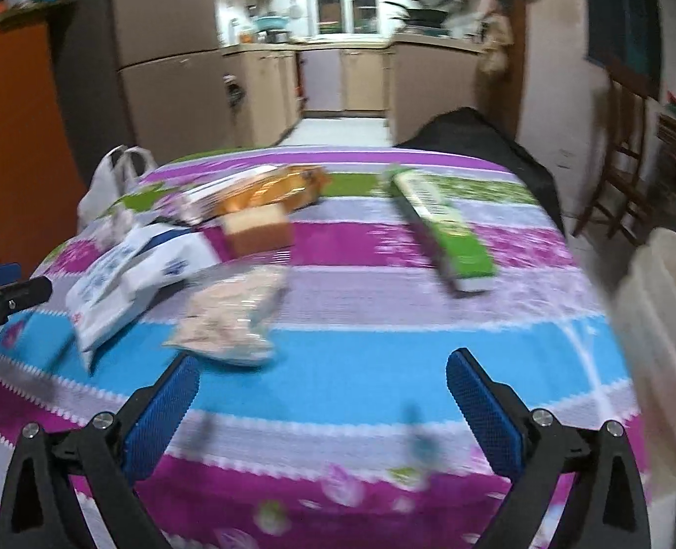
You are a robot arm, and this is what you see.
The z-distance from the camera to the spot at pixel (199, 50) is 79.7cm.
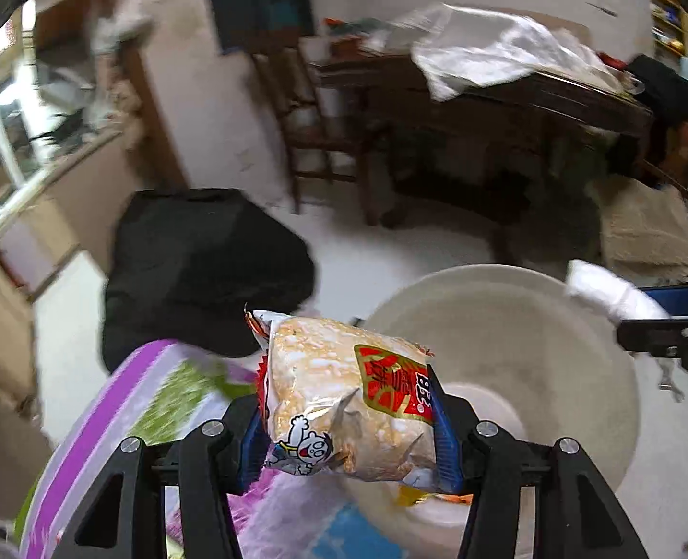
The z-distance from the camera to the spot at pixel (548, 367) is 25.6cm.
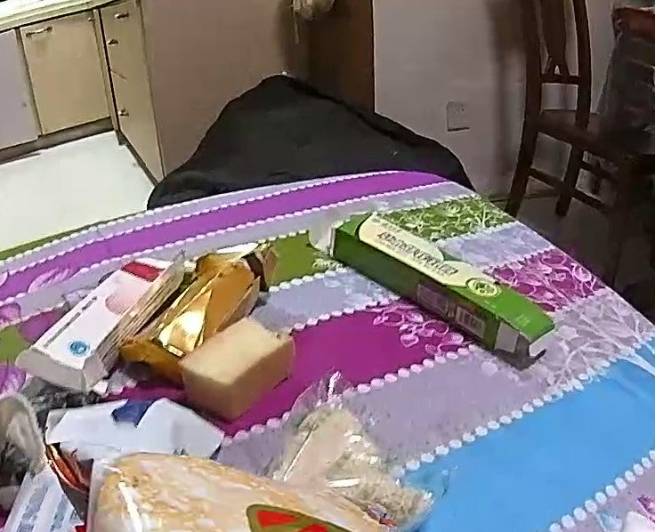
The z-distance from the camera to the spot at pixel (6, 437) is 18.5cm.
